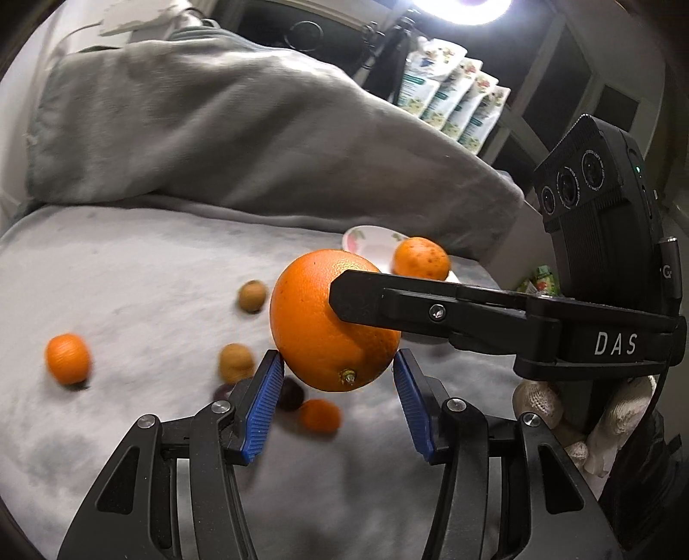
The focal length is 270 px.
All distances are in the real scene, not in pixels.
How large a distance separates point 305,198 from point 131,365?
10.64 inches

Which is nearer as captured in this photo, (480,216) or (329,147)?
(329,147)

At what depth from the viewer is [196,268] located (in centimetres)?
21.9

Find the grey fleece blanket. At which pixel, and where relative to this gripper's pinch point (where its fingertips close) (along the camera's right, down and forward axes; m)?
(128, 266), offset (-0.191, -0.053, 0.053)

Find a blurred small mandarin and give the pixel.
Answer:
(69,359)

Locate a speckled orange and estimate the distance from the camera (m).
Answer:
(420, 258), 0.300 m

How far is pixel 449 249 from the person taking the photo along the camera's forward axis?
47.8 centimetres

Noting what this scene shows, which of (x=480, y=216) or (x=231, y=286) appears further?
(x=480, y=216)

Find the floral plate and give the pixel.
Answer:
(367, 241)

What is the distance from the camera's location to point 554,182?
0.345 feet

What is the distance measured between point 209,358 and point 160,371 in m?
0.038

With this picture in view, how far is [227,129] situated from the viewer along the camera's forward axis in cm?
22.0

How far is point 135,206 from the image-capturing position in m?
0.235

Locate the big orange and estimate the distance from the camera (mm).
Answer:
(327, 318), 101 mm

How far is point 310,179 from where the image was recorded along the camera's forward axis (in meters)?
0.302

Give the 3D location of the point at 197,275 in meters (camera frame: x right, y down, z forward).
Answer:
(-0.128, -0.010, 0.216)

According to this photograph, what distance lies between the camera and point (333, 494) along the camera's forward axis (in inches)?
5.00

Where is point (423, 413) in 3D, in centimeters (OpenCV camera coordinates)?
(2.7, 4.1, 7.6)

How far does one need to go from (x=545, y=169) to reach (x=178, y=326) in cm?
27.2

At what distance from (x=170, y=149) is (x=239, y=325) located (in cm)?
19.7

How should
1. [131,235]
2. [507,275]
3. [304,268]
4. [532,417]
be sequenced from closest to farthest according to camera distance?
[532,417] → [304,268] → [131,235] → [507,275]

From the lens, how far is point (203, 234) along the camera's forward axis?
25.3 cm
